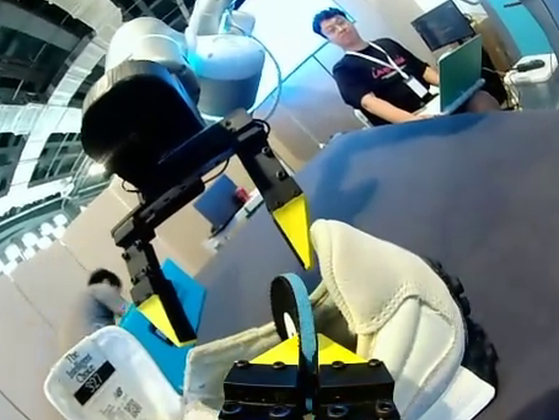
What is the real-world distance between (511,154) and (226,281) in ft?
1.94

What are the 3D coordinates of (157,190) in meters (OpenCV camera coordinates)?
(-0.087, -0.015, 0.172)

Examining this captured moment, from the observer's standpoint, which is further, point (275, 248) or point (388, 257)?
point (275, 248)

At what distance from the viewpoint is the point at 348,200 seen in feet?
1.39

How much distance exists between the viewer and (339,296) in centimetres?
8.7

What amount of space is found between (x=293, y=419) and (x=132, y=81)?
0.536 ft

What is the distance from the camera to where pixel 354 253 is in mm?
91

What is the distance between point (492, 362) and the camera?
8.5cm

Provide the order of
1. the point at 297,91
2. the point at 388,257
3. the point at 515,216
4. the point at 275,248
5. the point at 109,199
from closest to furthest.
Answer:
the point at 388,257
the point at 515,216
the point at 275,248
the point at 297,91
the point at 109,199

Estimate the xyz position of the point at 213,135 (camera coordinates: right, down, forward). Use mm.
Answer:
(-44, -49, 163)

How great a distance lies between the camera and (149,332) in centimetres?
37.8

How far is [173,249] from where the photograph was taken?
2547 mm

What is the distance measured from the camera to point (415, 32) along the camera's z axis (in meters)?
1.77

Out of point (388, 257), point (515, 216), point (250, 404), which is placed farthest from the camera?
point (515, 216)

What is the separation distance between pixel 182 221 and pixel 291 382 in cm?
270.5

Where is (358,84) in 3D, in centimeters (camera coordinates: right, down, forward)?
(38.0, -65.5, 117.8)

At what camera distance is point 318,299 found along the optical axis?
0.13 metres

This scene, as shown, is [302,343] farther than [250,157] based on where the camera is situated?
No

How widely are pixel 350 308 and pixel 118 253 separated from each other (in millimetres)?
2740

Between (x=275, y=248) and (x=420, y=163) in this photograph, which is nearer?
(x=420, y=163)

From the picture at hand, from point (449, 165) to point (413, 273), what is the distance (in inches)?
10.07

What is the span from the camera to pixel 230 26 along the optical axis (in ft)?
1.63

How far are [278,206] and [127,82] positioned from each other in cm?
11.1
